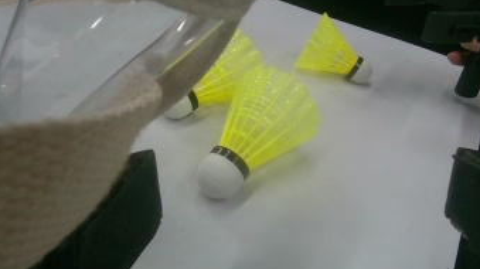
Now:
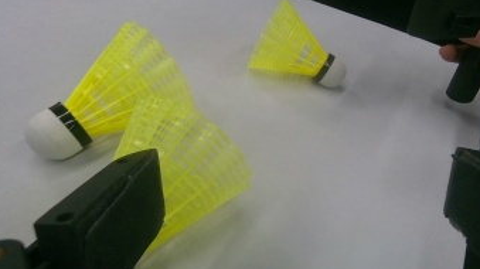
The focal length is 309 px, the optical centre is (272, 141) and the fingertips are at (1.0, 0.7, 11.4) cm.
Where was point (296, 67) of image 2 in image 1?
[333, 66]
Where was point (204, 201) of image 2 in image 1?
[292, 135]
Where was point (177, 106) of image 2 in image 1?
[277, 72]
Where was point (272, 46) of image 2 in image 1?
[316, 48]
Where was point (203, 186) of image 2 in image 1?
[293, 123]
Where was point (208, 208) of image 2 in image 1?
[293, 142]
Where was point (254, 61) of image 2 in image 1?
[300, 61]
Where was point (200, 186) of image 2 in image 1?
[291, 123]
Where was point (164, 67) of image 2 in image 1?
[252, 55]
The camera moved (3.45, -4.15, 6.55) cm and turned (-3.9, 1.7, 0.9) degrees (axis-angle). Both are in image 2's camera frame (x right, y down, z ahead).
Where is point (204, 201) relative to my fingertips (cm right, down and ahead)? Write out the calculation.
In image 1: (292, 135)
Lens distortion: small
Without the rotation = (292, 135) rotated by (3.9, -1.7, -0.9) degrees = (283, 114)
Shift in y = 114 - 201 = -87 px
Pixels from centre = 114 - 141 = -27 px
Depth = (focal length * move down - pixels from centre * move ahead) / shift = (309 * (-4.15) - (-27) * 6.55) / (-87) = (-1282.35 - (-176.85)) / (-87) = -1105.5 / (-87) = 12.7 cm
Right of the camera = (x - centre x) * depth / focal length = (204 - 272) * 12.7 / 309 = -2.8 cm
Down from the camera = (y - centre y) * depth / focal length = (201 - 141) * 12.7 / 309 = 2.5 cm
From the fingertips = (right, down, depth) - fingertips = (-2.8, 2.5, 12.7) - (1.0, 0.7, 11.4) = (-3.8, 1.8, 1.3) cm
If I closed now, would that point be between the fingertips? no
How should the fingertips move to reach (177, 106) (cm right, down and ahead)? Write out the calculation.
In image 1: (277, 72)
Lens distortion: small
Without the rotation = (277, 72) rotated by (3.9, -1.7, -0.9) degrees = (267, 50)
Shift in x = 267 - 177 = 90 px
Pixels from centre = 267 - 272 = -5 px
Depth = (focal length * move right - pixels from centre * move ahead) / shift = (309 * 3.45 - (-5) * 6.55) / 90 = (1066.05 - (-32.75)) / 90 = 1098.8 / 90 = 12.2 cm
Right of the camera = (x - centre x) * depth / focal length = (177 - 272) * 12.2 / 309 = -3.8 cm
Down from the camera = (y - centre y) * depth / focal length = (106 - 141) * 12.2 / 309 = -1.4 cm
From the fingertips = (right, down, depth) - fingertips = (-3.8, -1.4, 12.2) - (1.0, 0.7, 11.4) = (-4.8, -2.1, 0.8) cm
If I closed now, would that point be between the fingertips? maybe
